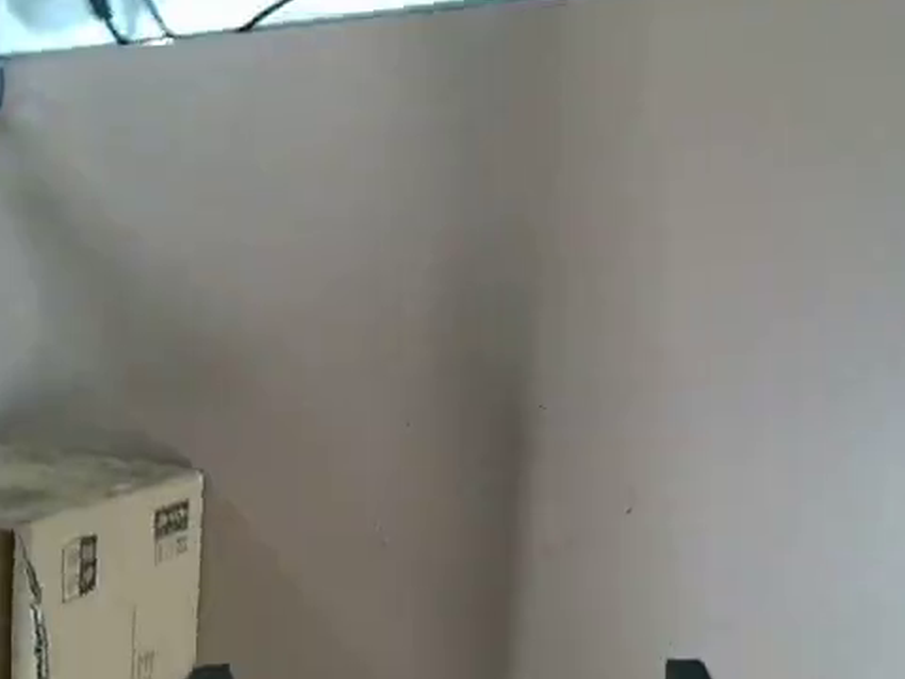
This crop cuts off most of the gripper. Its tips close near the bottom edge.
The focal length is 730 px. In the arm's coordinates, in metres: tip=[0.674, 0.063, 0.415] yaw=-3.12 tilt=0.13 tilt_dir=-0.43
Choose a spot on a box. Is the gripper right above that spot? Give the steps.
Box: at (48, 566)
Where the gripper would land: (548, 450)
Offset right in the image ≈ -0.275 m
Offset up in the image ≈ -0.047 m
Image right, in the arm's axes = (cos(yaw), sin(yaw)) = (cos(-3.12), sin(-3.12)) = (-1.000, -0.022)
Image up, in the arm's axes = (-sin(yaw), cos(yaw)) = (0.022, -1.000)
Move = offset right * image right + offset up * image up = -0.275 * (-1.000, -0.022) + (-0.047) * (0.022, -1.000) = (0.274, 0.053) m
New position = tip + move = (0.674, 0.063) + (0.274, 0.053) = (0.948, 0.116) m
Distance to move = sqrt(0.274^2 + 0.053^2) = 0.279 m
Lined up (within 0.02 m)? 0.279 >= 0.02, so no
